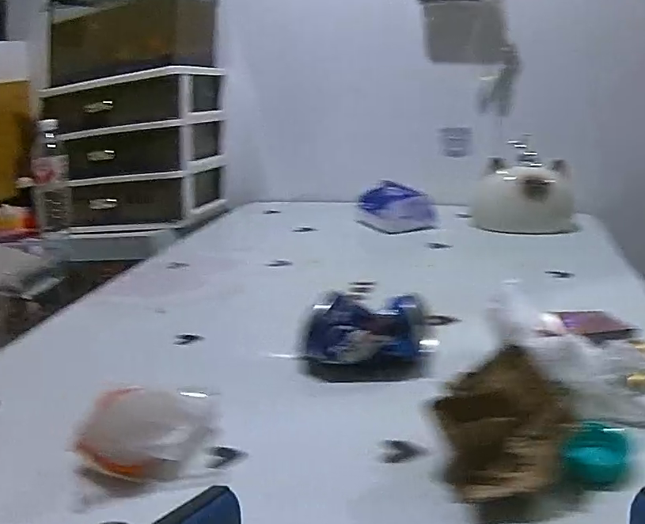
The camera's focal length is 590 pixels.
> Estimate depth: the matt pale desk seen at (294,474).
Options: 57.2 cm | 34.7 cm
34.7 cm
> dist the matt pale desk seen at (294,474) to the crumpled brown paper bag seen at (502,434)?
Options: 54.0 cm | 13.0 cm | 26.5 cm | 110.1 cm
13.0 cm
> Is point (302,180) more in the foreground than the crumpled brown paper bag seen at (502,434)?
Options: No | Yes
No
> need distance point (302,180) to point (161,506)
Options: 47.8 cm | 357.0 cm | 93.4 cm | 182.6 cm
93.4 cm
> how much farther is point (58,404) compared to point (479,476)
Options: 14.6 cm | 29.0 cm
14.6 cm
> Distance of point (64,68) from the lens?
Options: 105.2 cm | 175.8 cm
105.2 cm
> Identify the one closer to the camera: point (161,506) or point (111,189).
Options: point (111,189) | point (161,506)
point (161,506)
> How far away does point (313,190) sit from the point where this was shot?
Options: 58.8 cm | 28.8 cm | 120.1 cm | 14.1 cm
120.1 cm
